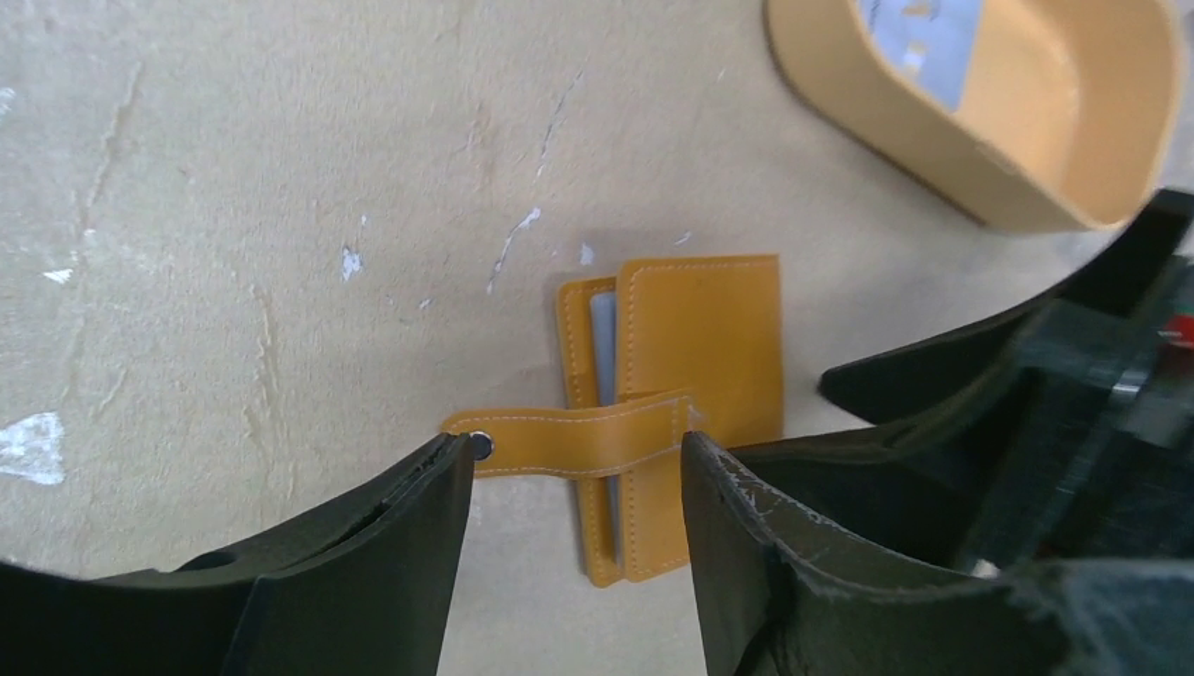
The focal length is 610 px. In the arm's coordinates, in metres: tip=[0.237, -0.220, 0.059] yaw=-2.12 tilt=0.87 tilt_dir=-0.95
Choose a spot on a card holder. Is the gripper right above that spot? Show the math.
Card holder: pixel (699, 362)
Where the gripper would land: (530, 422)
Error right in the picture ≈ 0.054 m
Error up in the picture ≈ 0.017 m
Picture right, in the arm's axes = (cos(yaw), sin(yaw)) = (cos(-2.12), sin(-2.12)) = (-0.522, -0.853)
Picture up, in the arm's axes = (-sin(yaw), cos(yaw)) = (0.853, -0.522)
Move = error right × picture right + error up × picture up = 0.054 × (-0.522, -0.853) + 0.017 × (0.853, -0.522) = (-0.014, -0.055) m
Target = tip + move = (0.237, -0.220) + (-0.014, -0.055) = (0.223, -0.275) m
Distance to move = √((-0.014)² + (-0.055)²) = 0.057 m
Lined up (within 0.02 m)? 0.057 ≥ 0.02, so no
